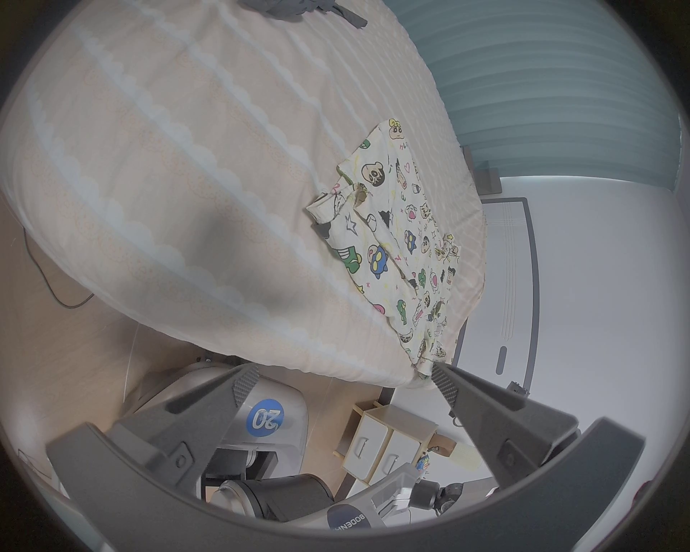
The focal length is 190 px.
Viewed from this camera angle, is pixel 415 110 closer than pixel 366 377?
No

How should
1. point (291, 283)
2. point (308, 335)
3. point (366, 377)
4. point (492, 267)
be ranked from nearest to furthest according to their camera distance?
1. point (291, 283)
2. point (308, 335)
3. point (366, 377)
4. point (492, 267)

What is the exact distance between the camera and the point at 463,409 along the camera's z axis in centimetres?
6.0

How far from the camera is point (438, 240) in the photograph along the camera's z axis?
0.497 metres

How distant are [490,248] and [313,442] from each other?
161.6cm

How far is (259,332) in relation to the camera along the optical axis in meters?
0.165

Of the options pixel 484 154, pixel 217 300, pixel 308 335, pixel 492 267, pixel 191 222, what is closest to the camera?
pixel 191 222

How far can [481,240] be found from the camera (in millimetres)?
813

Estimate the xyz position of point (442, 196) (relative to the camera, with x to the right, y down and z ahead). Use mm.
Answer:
(332, -272, 558)

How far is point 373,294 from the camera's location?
0.899ft

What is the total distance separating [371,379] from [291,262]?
29.5 cm

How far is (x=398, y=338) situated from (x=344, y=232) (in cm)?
26.5

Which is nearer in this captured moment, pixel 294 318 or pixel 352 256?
pixel 294 318

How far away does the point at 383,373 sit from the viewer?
1.141ft

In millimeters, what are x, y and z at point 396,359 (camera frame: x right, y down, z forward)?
(110, 177, 365)

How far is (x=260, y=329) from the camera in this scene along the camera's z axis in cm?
16.5

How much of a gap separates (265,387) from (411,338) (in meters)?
0.334

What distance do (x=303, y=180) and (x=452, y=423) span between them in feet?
4.458

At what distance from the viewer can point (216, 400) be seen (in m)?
0.056

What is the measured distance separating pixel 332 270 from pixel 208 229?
13.6 centimetres

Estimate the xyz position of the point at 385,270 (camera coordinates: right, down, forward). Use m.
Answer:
(0.063, -0.010, 0.286)

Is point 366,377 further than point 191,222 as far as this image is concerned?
Yes

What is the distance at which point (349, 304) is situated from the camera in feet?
0.802
